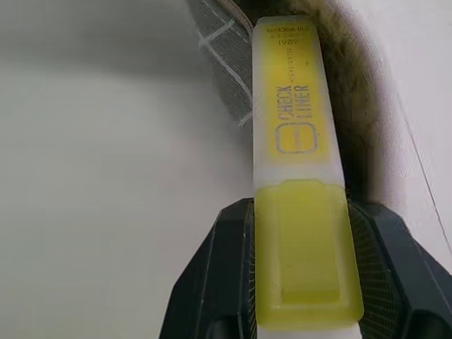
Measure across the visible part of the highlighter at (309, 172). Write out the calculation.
Physical span ≈ 2.4 cm
Endpoints: (253, 174), (342, 172)
Span in the image = √((342 - 253)² + (174 - 172)²) = 89 px
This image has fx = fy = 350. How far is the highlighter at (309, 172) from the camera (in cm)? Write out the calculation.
Distance = focal length × physical span / span in the image = 350 × 2.4 / 89 = 9.4 cm
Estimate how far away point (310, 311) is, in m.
0.074
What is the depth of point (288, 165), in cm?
9.4
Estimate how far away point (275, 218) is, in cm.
8.5
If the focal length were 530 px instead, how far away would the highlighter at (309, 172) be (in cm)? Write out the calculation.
Distance = focal length × physical span / span in the image = 530 × 2.4 / 89 = 14.3 cm
